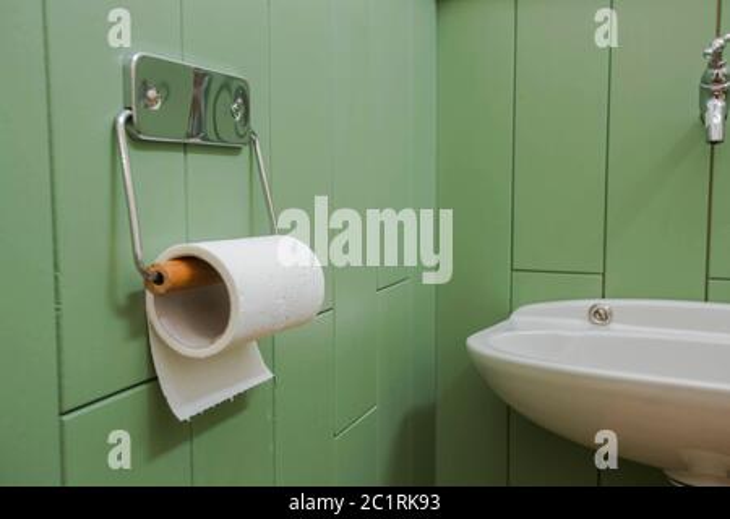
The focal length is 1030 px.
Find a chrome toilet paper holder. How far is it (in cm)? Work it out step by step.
Location: (182, 122)
Endpoints: (150, 279), (193, 65)
Size in pixels = sqrt((193 - 150)^2 + (279 - 65)^2) = 218 px
Physical size: about 15.6 cm
Depth = focal length * physical size / size in pixels = 1030 * 15.6 / 218 = 73.7 cm
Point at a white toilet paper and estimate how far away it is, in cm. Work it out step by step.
Location: (229, 317)
Endpoints: (163, 391), (299, 242)
Size in pixels = sqrt((299 - 163)^2 + (391 - 242)^2) = 202 px
Physical size: about 14.3 cm
Depth = focal length * physical size / size in pixels = 1030 * 14.3 / 202 = 72.9 cm
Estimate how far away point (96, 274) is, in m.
0.679
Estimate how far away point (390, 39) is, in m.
1.105
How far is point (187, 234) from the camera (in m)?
0.756
